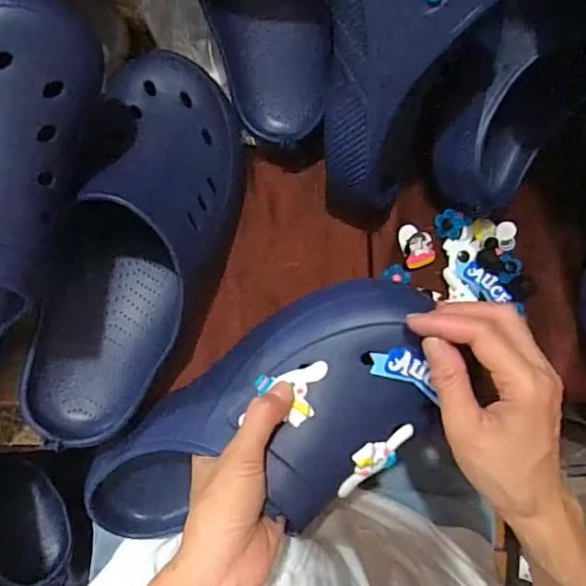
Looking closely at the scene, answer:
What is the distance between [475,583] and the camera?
0.463 meters

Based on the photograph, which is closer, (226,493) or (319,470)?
(226,493)

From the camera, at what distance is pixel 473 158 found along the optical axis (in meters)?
0.405

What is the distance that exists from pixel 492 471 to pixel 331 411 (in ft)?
0.325

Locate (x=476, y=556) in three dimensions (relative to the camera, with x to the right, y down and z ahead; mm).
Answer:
(181, 259, 515)

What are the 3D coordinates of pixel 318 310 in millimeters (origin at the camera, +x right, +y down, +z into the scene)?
(17, 12, 357)

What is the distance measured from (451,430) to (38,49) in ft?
1.016

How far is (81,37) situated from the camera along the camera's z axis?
0.294m

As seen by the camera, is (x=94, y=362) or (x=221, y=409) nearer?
(x=221, y=409)

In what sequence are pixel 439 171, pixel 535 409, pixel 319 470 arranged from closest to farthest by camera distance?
1. pixel 535 409
2. pixel 319 470
3. pixel 439 171

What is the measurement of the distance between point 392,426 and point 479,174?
0.204 meters

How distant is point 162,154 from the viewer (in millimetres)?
376

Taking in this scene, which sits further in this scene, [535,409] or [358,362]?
[358,362]

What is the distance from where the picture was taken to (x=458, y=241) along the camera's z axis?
0.450 meters

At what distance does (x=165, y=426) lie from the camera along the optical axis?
362mm

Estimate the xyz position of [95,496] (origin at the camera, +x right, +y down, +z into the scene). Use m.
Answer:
(-0.147, 0.152, 0.390)

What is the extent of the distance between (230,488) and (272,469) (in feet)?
0.132

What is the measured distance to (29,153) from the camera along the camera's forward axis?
0.947 ft

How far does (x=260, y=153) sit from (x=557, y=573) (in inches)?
14.13

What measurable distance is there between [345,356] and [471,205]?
16.9 cm

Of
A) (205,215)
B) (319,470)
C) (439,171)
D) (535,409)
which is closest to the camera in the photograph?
(535,409)

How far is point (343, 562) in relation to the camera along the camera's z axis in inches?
16.11

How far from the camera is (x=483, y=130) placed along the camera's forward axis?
1.298 ft
